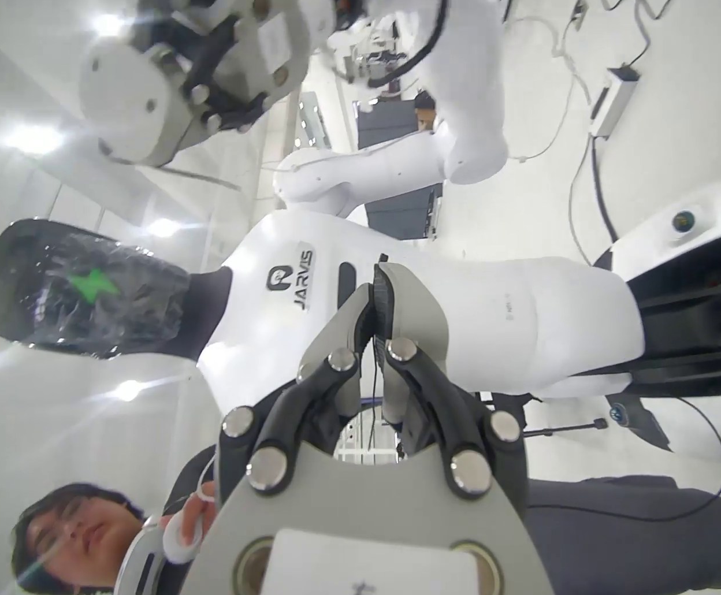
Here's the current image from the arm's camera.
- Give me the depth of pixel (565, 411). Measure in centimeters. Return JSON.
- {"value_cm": 147.1}
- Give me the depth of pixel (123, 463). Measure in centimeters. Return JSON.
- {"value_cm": 333.8}
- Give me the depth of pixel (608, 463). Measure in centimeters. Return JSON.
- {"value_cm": 119.5}
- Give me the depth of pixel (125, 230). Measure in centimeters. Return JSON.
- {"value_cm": 333.0}
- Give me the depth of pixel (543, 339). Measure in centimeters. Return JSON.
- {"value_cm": 37.3}
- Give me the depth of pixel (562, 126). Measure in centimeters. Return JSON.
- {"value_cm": 139.2}
